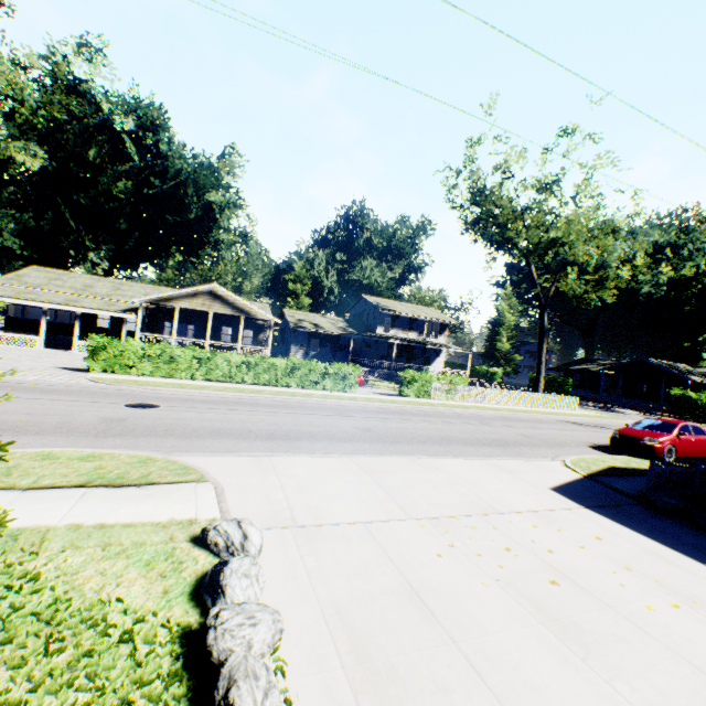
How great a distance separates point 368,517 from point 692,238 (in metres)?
84.1

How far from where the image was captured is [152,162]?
5434 cm

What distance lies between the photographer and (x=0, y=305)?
3.35 meters

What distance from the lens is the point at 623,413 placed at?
35.7 m

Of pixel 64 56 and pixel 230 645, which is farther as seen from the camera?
pixel 64 56

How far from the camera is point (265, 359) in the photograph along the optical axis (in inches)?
820

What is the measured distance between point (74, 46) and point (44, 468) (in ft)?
200

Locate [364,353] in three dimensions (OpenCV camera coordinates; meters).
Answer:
(1.39, 0.07, 42.22)

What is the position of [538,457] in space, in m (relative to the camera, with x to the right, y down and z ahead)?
(6.50, 3.64, 12.34)

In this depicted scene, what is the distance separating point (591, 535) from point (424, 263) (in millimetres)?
56469

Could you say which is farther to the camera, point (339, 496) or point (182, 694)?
point (339, 496)

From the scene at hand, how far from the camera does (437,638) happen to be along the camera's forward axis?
12.3 feet

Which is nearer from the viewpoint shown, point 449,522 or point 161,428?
point 449,522

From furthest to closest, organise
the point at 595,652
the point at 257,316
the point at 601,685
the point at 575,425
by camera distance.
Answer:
the point at 257,316 → the point at 575,425 → the point at 595,652 → the point at 601,685

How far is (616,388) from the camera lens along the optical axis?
54.1 metres

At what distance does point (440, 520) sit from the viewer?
6.54 metres

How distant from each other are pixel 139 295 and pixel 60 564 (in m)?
33.3

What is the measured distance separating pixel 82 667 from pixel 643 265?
38.7 meters

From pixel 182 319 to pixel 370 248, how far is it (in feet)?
125

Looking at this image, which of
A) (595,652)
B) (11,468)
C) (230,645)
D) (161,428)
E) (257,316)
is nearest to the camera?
(230,645)

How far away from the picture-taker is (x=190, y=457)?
8039mm

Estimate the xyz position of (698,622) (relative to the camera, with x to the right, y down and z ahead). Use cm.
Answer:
(447, 349, 456)

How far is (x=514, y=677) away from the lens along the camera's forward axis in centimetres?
339
